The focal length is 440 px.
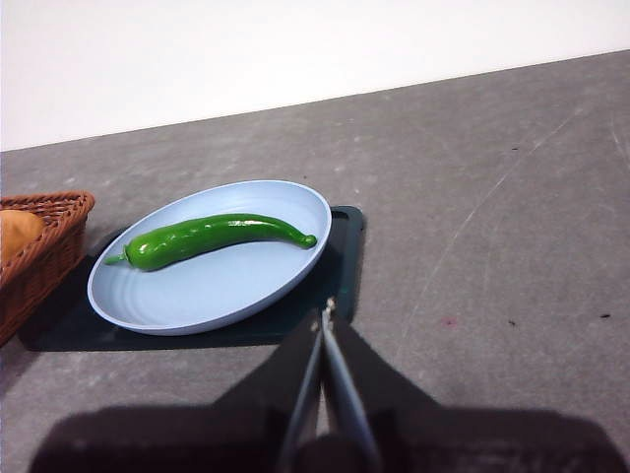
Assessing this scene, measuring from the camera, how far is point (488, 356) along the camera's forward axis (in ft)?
0.846

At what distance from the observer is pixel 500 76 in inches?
26.38

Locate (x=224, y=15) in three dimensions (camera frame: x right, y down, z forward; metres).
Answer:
(-0.152, -0.341, 0.692)

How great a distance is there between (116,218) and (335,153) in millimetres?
270

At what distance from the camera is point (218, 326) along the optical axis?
30.3 centimetres

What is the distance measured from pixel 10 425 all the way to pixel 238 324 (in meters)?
0.155

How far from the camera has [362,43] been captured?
0.694 metres

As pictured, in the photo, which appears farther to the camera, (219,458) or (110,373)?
(110,373)

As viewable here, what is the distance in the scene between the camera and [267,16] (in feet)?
2.253

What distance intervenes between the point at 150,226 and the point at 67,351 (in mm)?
132

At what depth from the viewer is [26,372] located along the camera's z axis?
0.321m

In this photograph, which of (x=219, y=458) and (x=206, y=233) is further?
(x=206, y=233)

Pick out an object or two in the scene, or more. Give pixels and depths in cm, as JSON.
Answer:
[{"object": "wicker basket", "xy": [35, 251], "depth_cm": 34.9}, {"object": "light-blue plate", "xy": [216, 291], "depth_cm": 35.2}, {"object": "pepper", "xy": [202, 237], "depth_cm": 38.6}, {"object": "black board", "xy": [344, 257], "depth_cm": 36.1}]

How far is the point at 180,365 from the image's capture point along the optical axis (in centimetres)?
29.9

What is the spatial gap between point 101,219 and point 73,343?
0.740 feet

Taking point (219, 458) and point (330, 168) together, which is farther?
point (330, 168)

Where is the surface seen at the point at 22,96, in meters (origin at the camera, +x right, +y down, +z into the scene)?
(-0.542, -0.251, 0.801)

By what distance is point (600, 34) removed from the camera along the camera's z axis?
65.0 cm
